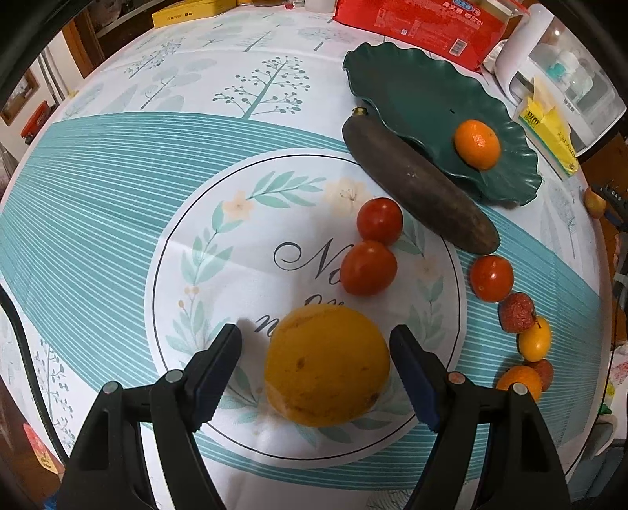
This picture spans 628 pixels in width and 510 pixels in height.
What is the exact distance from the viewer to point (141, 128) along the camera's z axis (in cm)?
15.3

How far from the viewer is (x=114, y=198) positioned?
0.438ft

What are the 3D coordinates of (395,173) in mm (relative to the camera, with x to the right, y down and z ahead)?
(50, -56, 133)

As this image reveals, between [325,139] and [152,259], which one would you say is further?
[325,139]

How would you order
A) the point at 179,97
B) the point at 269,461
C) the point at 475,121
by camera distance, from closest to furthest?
the point at 269,461, the point at 475,121, the point at 179,97

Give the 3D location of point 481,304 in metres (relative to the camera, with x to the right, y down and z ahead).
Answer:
(0.121, 0.028, 0.141)

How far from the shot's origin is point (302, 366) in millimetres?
79

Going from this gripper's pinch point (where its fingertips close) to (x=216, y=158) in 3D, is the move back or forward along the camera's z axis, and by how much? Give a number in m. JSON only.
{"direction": "forward", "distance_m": 0.019}

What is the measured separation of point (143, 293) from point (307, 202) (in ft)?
0.38

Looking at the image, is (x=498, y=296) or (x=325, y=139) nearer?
(x=498, y=296)

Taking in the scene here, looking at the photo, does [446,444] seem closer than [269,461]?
Yes

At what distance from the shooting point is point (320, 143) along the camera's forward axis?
0.16 metres

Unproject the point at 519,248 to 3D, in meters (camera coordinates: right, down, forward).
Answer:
(0.189, -0.016, 0.160)

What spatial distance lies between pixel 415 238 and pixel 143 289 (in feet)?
0.58

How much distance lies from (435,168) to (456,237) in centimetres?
4.7

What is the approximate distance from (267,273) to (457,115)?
25.4 cm

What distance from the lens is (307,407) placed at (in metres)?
0.07

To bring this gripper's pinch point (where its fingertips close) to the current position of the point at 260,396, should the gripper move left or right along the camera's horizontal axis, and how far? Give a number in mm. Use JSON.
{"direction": "left", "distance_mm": 27}

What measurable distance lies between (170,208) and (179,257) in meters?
0.04

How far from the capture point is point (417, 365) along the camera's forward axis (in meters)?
0.08

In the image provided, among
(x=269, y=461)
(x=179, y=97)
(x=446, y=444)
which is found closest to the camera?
(x=446, y=444)

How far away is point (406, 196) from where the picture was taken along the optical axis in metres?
0.14

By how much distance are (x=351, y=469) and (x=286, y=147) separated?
0.22 meters

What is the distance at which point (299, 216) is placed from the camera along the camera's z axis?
0.14 metres

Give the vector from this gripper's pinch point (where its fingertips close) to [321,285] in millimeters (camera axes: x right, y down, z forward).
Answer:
(5, -24, 3)

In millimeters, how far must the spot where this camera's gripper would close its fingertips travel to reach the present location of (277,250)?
48

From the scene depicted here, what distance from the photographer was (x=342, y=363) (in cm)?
8.0
